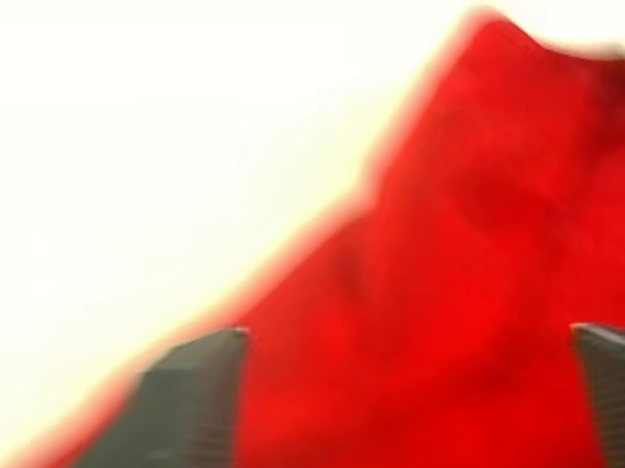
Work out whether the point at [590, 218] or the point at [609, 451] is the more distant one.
The point at [590, 218].
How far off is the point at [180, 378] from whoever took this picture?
Around 3.0 in.
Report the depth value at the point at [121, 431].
Around 2.7 in.
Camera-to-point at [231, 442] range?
Around 3.3 in.
